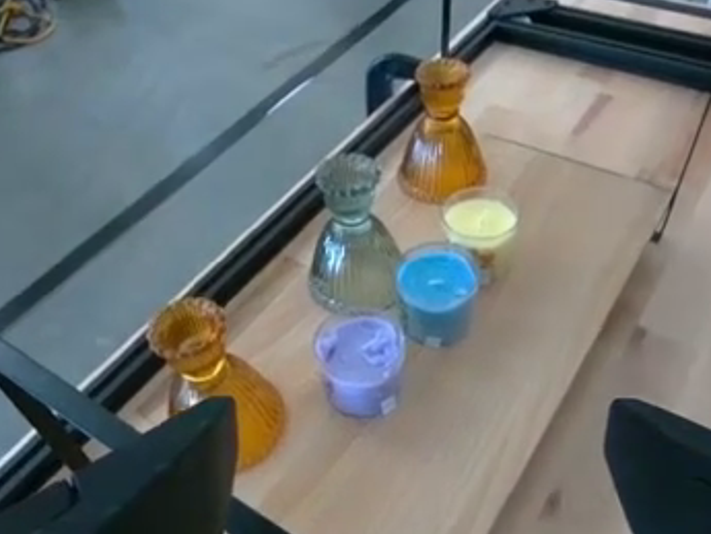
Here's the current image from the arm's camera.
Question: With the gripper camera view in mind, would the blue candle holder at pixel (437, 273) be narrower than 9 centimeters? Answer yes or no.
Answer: Yes

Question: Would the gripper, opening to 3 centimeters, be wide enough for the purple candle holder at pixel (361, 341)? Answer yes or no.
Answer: No

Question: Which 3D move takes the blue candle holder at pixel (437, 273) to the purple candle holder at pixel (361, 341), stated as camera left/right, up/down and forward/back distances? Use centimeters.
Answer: 4.7 centimeters to the left / 4.0 centimeters down / 2.8 centimeters back

